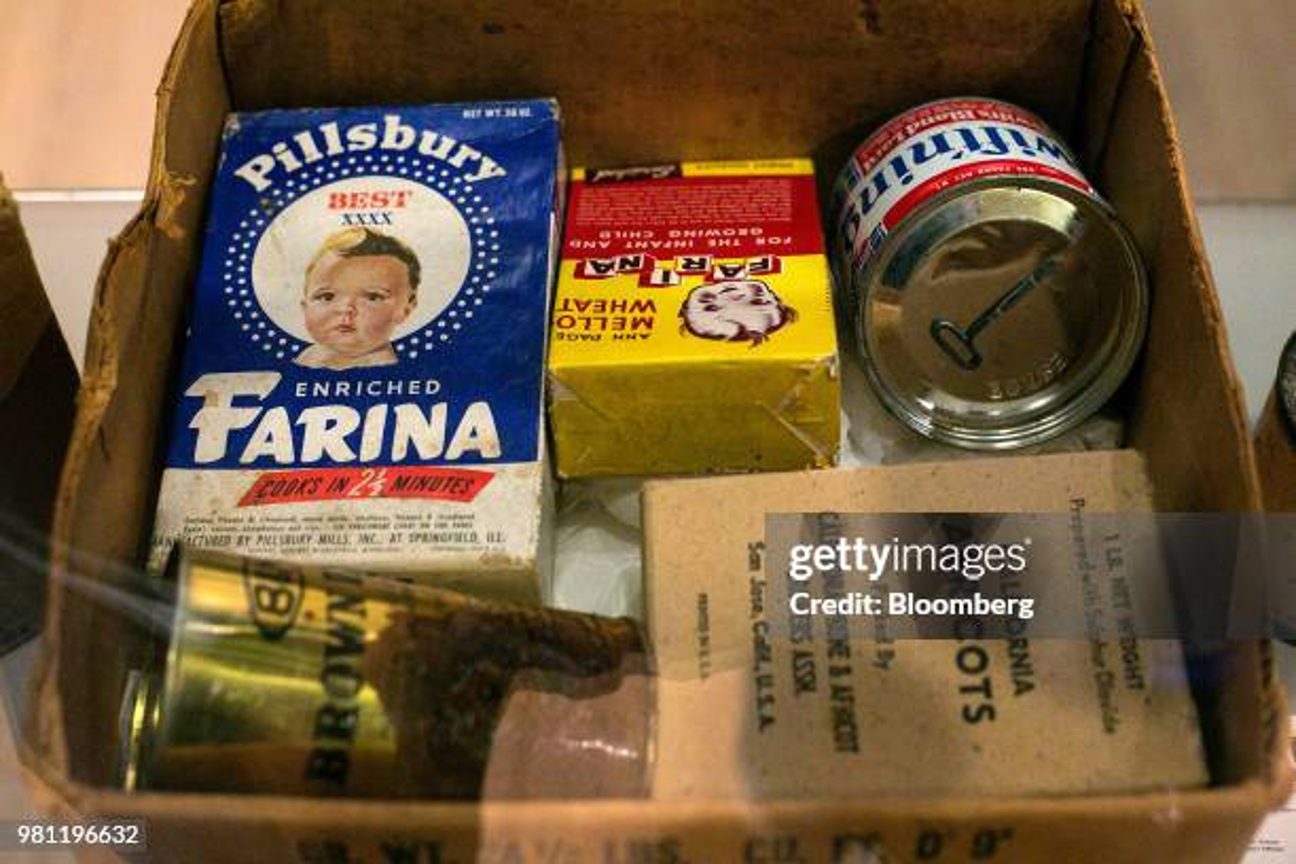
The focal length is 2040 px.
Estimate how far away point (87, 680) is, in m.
0.63
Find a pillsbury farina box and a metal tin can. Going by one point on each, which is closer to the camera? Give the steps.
Pillsbury farina box: pixel (371, 344), depth ≈ 72.1 cm
Metal tin can: pixel (382, 691), depth ≈ 60.3 cm
Compare the depths: 60.3 < 72.1
Answer: metal tin can
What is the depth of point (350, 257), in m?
0.74
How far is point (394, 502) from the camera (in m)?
0.68
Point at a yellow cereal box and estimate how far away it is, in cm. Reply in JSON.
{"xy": [693, 325], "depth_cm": 71.7}
